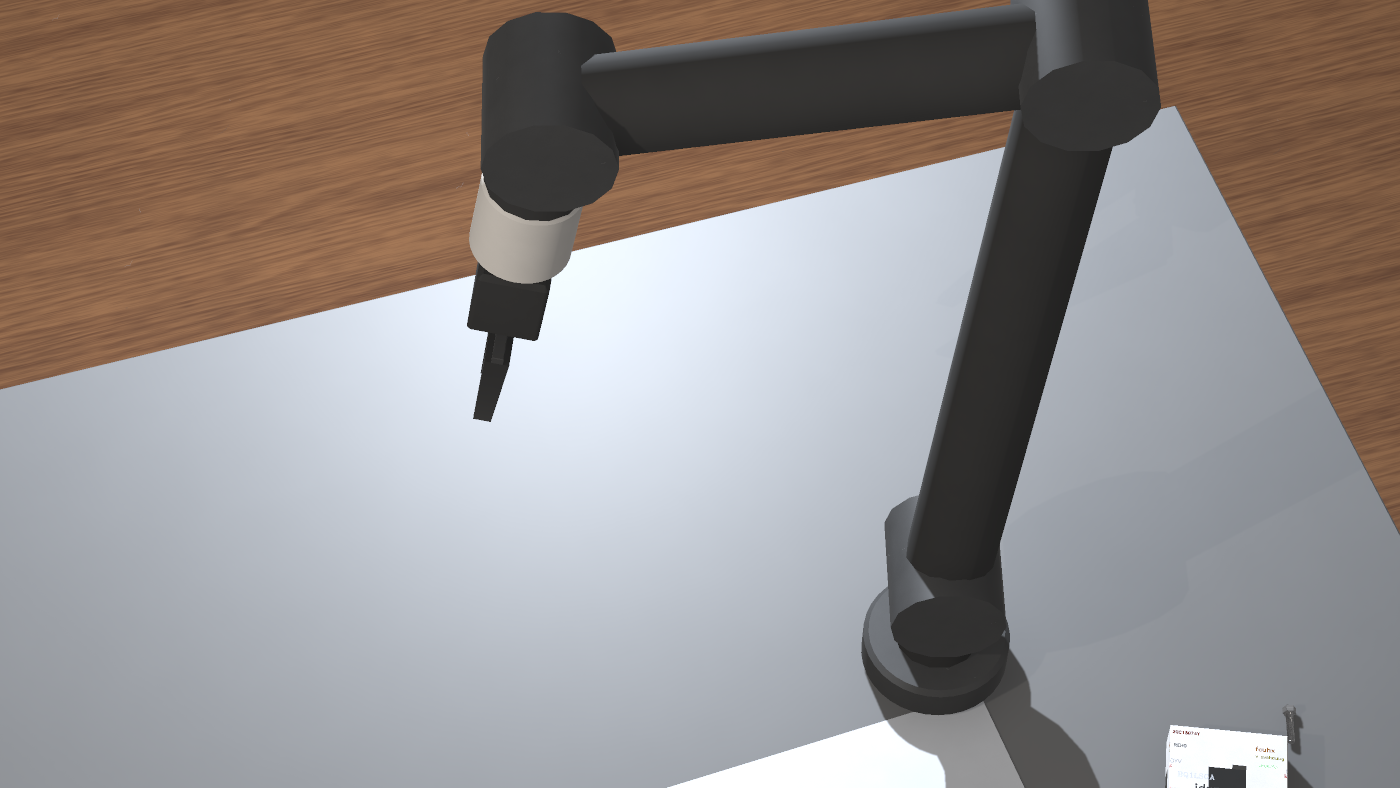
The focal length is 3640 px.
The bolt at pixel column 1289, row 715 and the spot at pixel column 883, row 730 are 0.32 m apart.
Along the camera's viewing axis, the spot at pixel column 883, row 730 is 2.85 m out.
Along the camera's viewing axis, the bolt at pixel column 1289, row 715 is 2.86 m out.
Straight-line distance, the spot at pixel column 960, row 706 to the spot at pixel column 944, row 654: 0.07 m.
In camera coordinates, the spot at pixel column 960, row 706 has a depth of 2.85 m.
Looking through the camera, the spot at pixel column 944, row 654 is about 2.80 m away.
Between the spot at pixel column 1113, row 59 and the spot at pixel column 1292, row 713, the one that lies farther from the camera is the spot at pixel column 1292, row 713.
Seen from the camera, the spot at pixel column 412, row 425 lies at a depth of 3.01 m.
